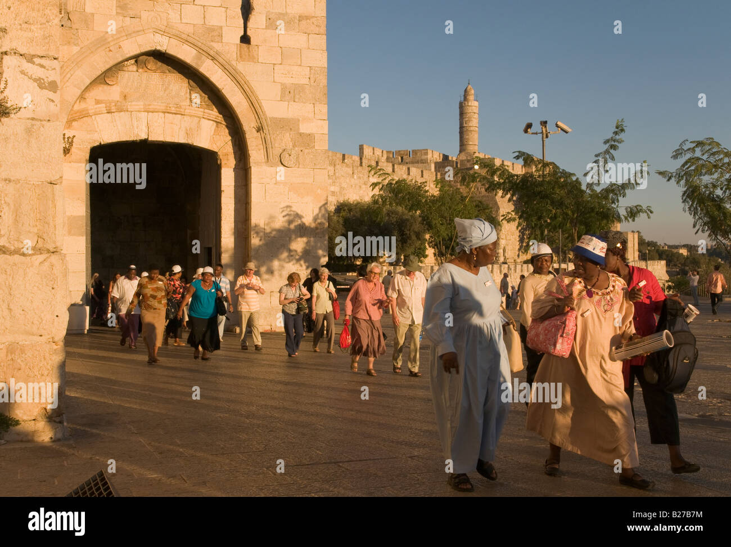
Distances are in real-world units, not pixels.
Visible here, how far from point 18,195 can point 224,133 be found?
32.8ft

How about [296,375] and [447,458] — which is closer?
[447,458]

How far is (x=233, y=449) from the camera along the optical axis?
19.2 feet

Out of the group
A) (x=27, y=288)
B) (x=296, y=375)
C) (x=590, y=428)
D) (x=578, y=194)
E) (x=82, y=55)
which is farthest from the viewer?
(x=578, y=194)

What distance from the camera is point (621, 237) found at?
564cm

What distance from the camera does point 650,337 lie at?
4.89 metres

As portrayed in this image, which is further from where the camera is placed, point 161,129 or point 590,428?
point 161,129

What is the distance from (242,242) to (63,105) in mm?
4112

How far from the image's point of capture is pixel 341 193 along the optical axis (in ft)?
138

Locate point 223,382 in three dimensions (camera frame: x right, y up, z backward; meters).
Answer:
(-1.64, -1.26, -9.30)

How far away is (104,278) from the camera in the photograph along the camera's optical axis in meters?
21.6

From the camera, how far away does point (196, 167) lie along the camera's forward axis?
790 inches

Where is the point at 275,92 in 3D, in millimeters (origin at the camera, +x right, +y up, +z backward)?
(-1738, 3515, -15609)

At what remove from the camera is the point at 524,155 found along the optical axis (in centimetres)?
2023

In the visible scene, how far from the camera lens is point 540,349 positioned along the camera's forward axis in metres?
5.09

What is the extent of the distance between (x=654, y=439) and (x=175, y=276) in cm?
1058

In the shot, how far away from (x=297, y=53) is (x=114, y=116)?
3665 millimetres

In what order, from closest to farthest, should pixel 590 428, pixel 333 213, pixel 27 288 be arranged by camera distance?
pixel 590 428 < pixel 27 288 < pixel 333 213

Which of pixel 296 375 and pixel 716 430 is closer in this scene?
pixel 716 430

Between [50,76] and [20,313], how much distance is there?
1.86 m

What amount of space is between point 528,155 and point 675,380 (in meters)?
15.8

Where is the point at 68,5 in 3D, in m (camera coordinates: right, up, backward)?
(-5.24, 4.73, -14.21)
